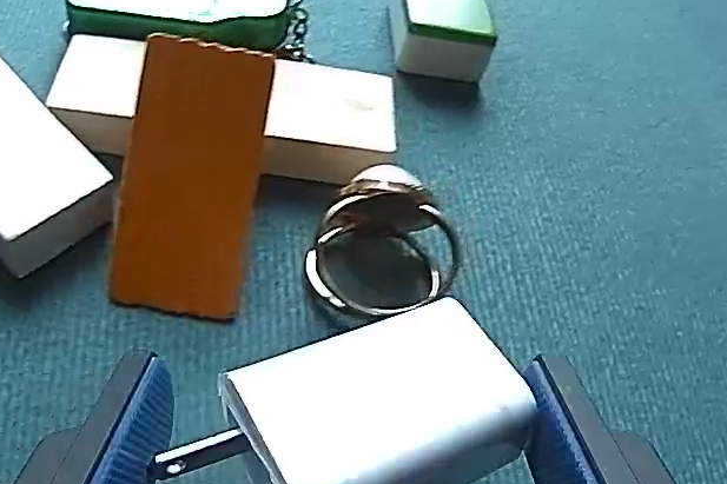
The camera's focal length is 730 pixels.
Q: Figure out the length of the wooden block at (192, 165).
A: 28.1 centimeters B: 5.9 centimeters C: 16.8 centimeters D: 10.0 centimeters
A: B: 5.9 centimeters
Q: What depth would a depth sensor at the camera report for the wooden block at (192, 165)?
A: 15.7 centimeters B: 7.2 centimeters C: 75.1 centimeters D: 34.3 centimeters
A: A: 15.7 centimeters
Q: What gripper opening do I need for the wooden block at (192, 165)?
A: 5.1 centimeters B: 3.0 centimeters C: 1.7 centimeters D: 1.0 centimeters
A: B: 3.0 centimeters
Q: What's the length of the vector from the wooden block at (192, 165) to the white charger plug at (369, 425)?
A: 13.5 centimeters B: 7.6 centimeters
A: B: 7.6 centimeters
